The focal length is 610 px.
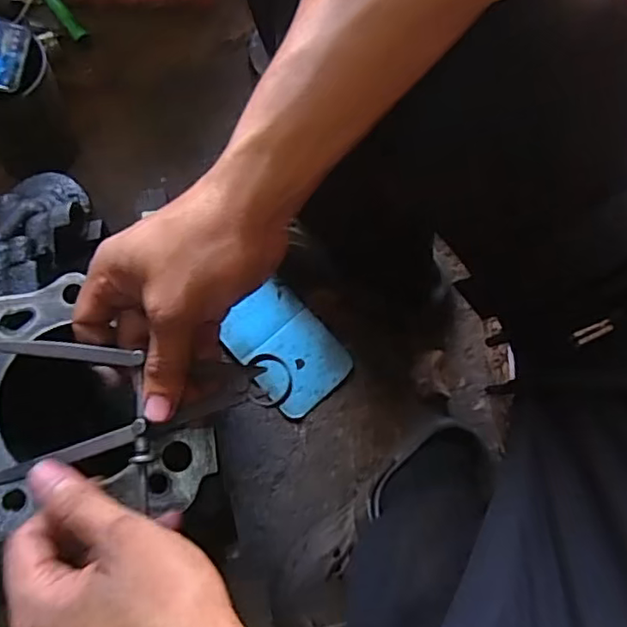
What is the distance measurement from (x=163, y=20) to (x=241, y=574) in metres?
0.66

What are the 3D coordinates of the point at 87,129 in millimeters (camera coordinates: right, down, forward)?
(-286, -232, 724)

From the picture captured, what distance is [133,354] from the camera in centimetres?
31.7

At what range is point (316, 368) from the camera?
2.264 ft

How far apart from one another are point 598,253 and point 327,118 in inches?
6.80

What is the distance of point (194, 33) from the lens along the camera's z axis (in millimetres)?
756

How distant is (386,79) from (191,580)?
247 mm

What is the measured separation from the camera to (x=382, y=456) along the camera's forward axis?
0.67 meters

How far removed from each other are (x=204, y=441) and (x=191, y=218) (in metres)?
0.14

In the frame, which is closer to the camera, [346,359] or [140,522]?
[140,522]

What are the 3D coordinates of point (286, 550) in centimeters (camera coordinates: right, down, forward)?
(-3.3, 23.8, 64.0)

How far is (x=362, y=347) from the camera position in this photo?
2.321 ft

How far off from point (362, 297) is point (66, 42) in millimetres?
488

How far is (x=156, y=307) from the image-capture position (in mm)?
290

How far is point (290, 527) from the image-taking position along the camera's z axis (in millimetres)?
651

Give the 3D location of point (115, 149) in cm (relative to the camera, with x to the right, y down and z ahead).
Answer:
(-25.0, -20.6, 72.7)

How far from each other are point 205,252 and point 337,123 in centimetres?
9.3

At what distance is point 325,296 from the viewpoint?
0.70 meters

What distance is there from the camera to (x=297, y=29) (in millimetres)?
292
